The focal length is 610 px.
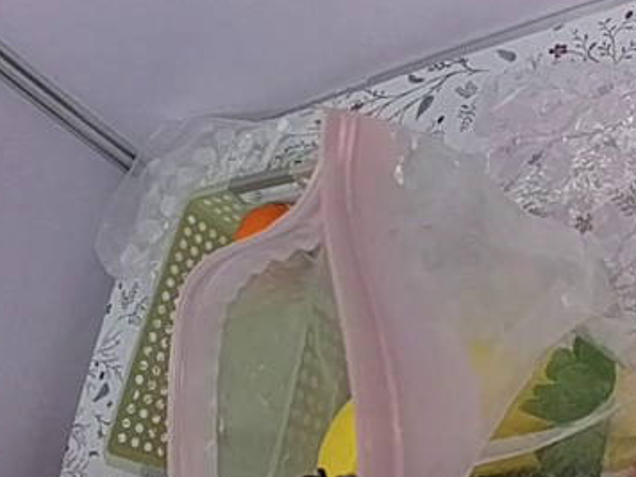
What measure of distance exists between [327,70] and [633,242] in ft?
1.394

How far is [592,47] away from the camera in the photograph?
0.511 meters

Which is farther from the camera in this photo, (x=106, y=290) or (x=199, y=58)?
(x=106, y=290)

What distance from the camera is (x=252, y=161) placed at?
2.372 feet

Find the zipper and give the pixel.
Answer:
[363,333]

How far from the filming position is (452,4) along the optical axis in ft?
1.934

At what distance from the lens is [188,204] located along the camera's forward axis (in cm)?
63.6

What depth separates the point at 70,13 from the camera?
679 millimetres

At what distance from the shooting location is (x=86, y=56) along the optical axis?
2.439 ft

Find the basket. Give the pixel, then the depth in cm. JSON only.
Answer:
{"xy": [149, 379], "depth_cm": 56.8}

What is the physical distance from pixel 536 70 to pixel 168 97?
48.4 centimetres

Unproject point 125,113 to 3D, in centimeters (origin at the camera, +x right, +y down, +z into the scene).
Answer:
(-27.7, -17.7, 83.6)

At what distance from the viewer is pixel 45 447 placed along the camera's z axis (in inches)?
28.51

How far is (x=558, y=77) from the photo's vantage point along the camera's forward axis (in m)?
0.520

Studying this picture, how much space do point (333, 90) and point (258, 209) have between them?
221 millimetres

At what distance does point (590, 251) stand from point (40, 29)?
69.5 cm

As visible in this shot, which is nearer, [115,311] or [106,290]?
[115,311]

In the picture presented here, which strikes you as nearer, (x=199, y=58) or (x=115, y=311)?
(x=199, y=58)

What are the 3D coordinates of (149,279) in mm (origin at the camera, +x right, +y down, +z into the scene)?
(-216, 54, 762)
